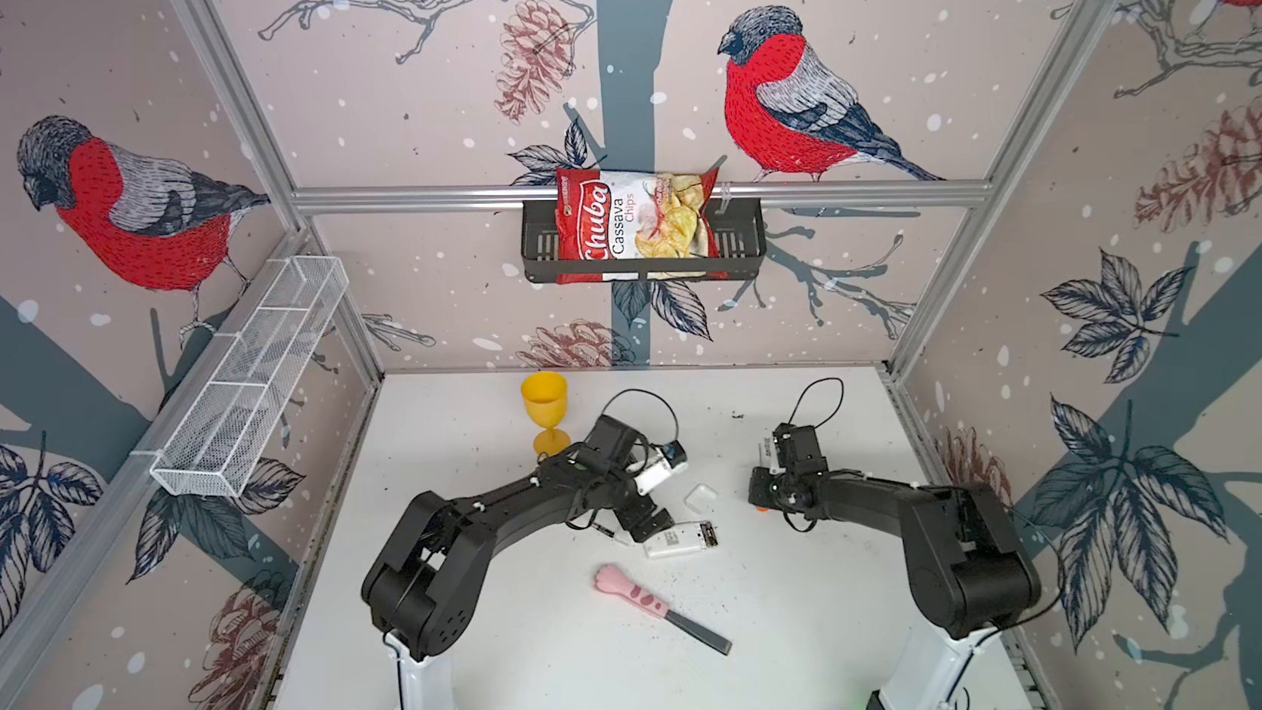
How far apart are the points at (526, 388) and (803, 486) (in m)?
0.499
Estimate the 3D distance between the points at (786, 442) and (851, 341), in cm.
52.6
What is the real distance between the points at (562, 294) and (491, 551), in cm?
74.0
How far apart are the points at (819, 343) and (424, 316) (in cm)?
86.9
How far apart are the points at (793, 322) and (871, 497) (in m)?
0.652
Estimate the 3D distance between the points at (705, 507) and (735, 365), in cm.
40.8
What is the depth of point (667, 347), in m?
1.238
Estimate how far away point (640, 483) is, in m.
0.831
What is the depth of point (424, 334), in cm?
121.0
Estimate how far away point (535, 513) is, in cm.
60.2
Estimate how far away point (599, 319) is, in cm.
118.9
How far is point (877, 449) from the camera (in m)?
1.097
